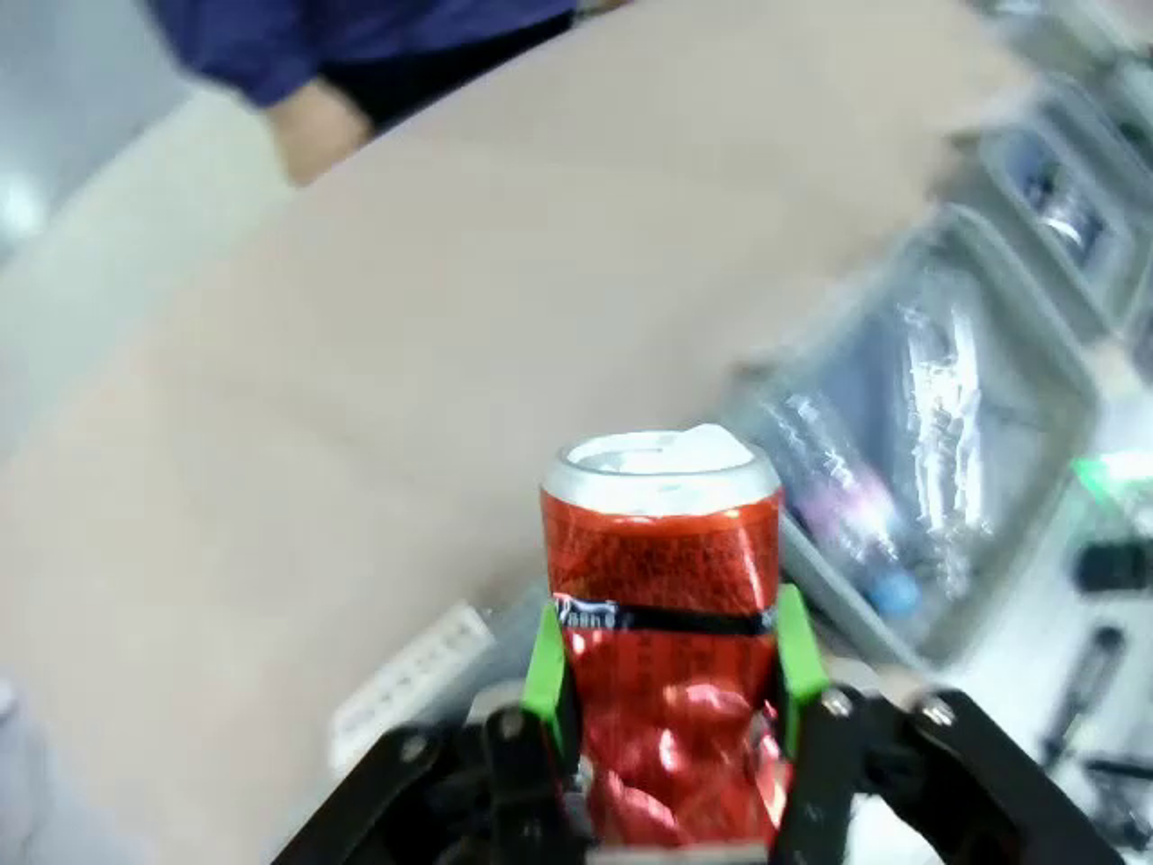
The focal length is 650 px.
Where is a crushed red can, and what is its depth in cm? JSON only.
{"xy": [662, 521], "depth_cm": 11.6}
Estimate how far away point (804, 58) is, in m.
0.522
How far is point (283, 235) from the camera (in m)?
0.402
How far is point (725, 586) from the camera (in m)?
0.118
